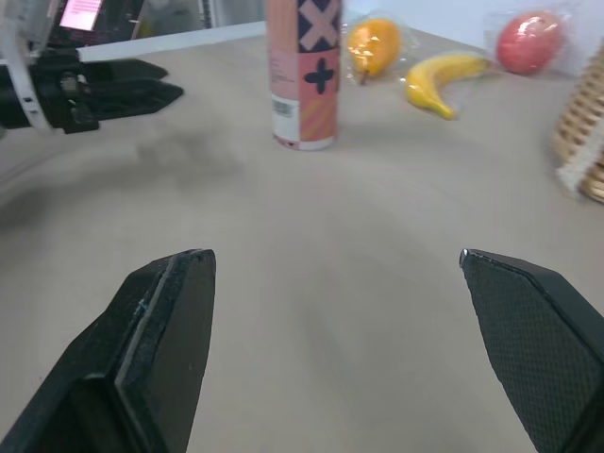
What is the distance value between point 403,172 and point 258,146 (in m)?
0.141

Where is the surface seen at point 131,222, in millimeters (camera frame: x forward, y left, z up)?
(283, 130, 5)

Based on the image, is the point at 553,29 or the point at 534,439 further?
the point at 553,29

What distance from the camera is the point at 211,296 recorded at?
0.096 meters

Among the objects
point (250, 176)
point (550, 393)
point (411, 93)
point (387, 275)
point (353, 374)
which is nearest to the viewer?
point (550, 393)

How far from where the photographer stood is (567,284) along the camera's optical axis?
0.071 meters

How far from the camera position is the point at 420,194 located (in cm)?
30.0

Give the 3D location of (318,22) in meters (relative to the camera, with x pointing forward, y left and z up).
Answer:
(0.289, -0.013, 0.162)

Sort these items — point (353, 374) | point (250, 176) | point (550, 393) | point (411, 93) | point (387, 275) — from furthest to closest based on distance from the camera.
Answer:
point (411, 93) > point (250, 176) > point (387, 275) > point (353, 374) > point (550, 393)

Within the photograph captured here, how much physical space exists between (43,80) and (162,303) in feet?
0.966

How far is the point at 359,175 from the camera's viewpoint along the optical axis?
0.323m

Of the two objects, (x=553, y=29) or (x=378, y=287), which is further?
(x=553, y=29)

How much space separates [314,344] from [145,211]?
0.587 ft

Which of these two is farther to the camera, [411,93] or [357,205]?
[411,93]

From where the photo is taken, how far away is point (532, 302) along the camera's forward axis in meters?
0.071

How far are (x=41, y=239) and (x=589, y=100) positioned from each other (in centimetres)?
44.4

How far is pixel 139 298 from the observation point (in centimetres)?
6.7

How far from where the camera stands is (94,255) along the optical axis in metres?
0.258

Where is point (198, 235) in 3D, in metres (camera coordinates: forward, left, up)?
(0.269, 0.075, -0.005)

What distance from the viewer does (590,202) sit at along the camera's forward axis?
291mm

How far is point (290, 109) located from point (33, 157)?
0.254 m

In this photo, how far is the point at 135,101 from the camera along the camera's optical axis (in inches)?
11.49

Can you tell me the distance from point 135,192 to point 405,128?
27.2 cm
